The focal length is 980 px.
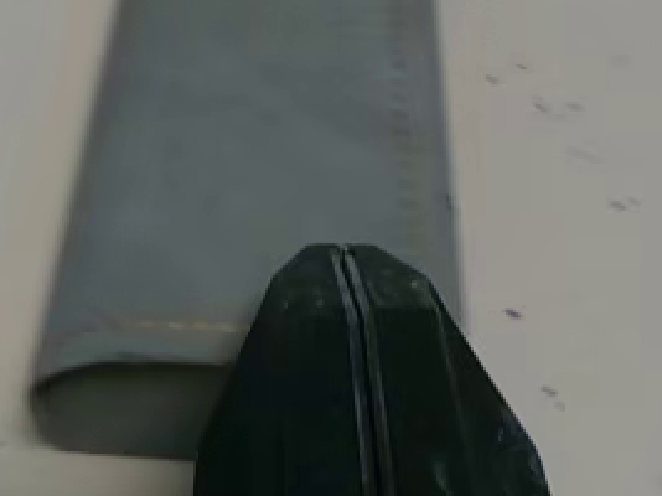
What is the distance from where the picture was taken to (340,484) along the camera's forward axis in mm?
81

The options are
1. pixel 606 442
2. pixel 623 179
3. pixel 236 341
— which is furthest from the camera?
pixel 623 179

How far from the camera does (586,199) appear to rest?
173 mm

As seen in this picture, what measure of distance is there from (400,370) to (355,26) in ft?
0.273

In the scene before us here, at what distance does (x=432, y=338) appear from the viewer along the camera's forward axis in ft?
0.322

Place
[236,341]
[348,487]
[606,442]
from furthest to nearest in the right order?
[606,442] > [236,341] > [348,487]

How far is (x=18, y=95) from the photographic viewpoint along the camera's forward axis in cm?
18.1

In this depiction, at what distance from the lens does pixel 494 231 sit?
16.8 cm

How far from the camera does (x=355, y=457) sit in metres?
0.084

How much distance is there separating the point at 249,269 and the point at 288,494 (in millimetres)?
53

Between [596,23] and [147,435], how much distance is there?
0.420 ft

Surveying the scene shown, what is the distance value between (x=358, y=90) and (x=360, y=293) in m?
0.057

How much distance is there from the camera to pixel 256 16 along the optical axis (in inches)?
6.31

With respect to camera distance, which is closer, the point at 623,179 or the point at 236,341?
the point at 236,341

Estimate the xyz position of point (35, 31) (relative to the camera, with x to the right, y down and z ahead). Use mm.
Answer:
(-60, -45, 192)

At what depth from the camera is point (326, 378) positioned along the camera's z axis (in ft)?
0.303

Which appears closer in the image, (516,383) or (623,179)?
(516,383)

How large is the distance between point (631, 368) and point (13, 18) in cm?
13.5

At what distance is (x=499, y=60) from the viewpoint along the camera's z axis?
194 mm

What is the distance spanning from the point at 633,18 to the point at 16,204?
0.427 ft

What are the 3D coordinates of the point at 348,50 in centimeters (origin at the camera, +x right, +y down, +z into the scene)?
(0.3, -3.2, 15.7)

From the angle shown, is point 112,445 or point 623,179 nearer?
point 112,445

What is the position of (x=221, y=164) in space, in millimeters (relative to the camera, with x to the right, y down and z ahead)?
(-16, -12, 140)
